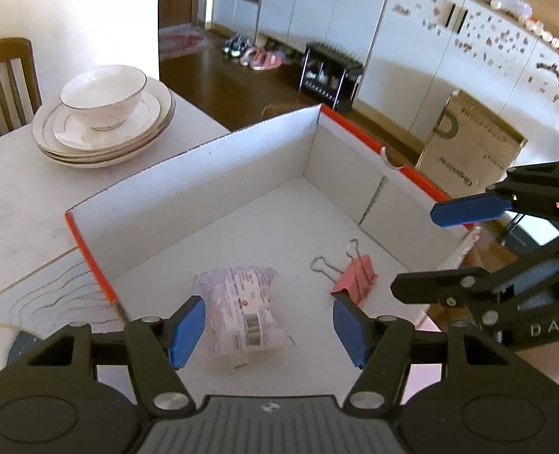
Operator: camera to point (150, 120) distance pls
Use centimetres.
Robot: around 40.3 centimetres
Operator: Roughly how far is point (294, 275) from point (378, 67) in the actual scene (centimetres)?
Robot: around 180.8 centimetres
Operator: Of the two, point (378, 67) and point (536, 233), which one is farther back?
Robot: point (378, 67)
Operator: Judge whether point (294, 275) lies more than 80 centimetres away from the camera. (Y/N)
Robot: N
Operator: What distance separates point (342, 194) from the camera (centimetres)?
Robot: around 38.8 centimetres
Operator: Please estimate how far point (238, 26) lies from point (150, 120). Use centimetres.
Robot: around 249.9 centimetres
